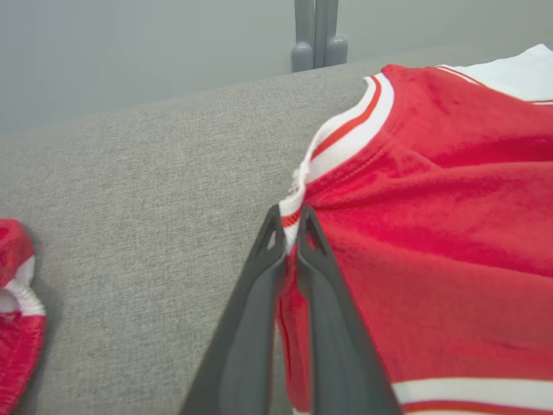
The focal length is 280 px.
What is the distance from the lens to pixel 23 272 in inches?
5.68

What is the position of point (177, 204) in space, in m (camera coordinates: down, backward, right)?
(-0.002, -0.166, -0.058)

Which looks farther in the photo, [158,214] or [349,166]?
[158,214]

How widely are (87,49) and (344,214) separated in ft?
1.667

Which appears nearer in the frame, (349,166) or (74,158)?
(349,166)

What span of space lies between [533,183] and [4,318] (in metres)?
0.251

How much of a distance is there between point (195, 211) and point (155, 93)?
44.6 cm

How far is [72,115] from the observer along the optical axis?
1.684ft

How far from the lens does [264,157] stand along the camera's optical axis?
18.1cm

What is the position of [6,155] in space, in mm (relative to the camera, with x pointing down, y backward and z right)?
(-42, -224, -220)

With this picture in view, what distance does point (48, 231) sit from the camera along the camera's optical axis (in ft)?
0.542

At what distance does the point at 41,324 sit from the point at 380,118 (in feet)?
0.633

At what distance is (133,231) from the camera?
159 millimetres

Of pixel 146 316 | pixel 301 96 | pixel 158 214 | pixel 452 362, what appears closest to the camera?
pixel 452 362

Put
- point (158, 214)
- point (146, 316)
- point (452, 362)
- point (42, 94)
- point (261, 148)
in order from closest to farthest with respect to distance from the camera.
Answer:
point (452, 362) → point (146, 316) → point (158, 214) → point (261, 148) → point (42, 94)

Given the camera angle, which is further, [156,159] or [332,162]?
[156,159]

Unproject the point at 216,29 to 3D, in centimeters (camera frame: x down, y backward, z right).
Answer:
(-28.7, -44.2, -9.5)

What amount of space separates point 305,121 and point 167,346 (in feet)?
0.515

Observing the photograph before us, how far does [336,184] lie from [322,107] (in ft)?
0.310

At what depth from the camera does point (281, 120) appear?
0.660ft

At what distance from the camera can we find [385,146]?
0.454 feet

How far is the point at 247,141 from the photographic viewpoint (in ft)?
0.629

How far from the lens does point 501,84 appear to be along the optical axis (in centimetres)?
19.3
